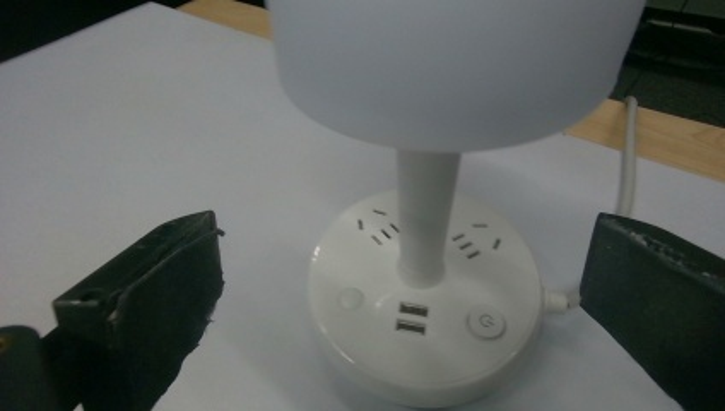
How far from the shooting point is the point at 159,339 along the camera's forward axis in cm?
6.5

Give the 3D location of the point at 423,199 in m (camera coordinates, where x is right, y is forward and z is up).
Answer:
(0.023, 0.137, 0.002)

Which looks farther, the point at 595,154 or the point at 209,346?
the point at 595,154

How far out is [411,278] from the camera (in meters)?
0.178

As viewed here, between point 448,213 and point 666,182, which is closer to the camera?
point 448,213

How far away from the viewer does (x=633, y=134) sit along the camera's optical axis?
11.03 inches

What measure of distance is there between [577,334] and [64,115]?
18.31 inches

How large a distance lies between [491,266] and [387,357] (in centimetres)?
6.9

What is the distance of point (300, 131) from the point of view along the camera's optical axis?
12.48 inches

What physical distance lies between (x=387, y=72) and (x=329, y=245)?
0.138 metres

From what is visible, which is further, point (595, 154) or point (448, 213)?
point (595, 154)

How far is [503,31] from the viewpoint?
6.7cm

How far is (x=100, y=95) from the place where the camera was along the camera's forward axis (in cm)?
38.4

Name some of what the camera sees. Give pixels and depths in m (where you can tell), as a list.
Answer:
- power button (486, 324): 0.165 m
- globe shade (453, 59): 0.070 m
- lamp (424, 257): 0.165 m
- white cord (630, 154)
- thin stem (423, 213): 0.143 m

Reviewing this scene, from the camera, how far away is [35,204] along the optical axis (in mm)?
283

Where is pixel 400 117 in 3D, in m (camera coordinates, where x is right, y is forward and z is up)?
(0.008, 0.078, 0.018)

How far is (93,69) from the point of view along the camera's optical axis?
42.3cm

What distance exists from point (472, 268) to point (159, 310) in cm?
15.1
